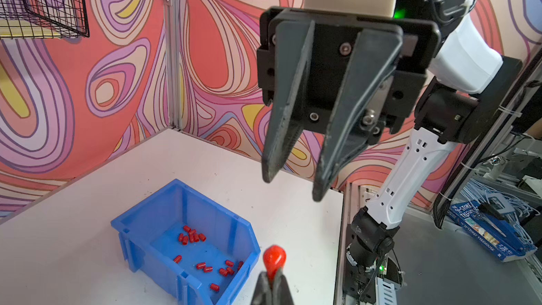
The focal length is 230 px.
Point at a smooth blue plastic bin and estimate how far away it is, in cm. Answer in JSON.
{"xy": [149, 227], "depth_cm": 49.5}
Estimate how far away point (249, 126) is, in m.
0.889
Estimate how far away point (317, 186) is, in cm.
10.1
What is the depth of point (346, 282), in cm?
52.1
